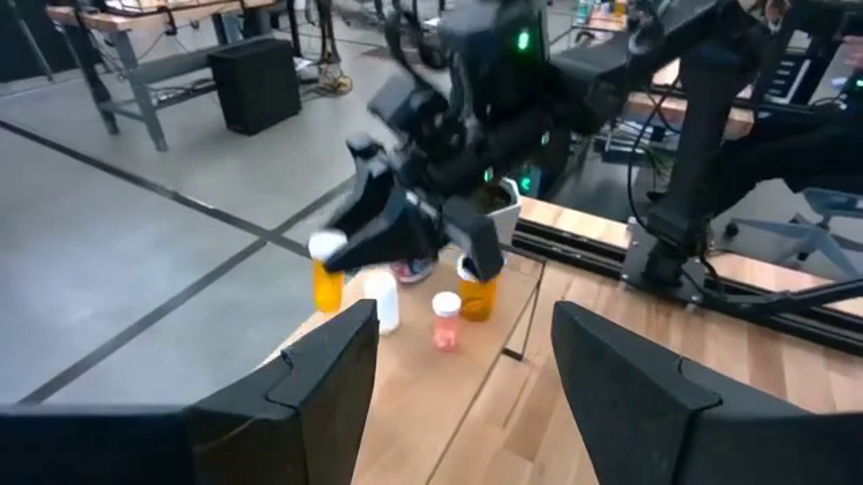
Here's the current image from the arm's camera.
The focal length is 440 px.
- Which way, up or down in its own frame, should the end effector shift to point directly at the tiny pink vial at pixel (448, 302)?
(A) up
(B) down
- B
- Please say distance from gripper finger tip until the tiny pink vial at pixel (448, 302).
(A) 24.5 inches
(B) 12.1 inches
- B
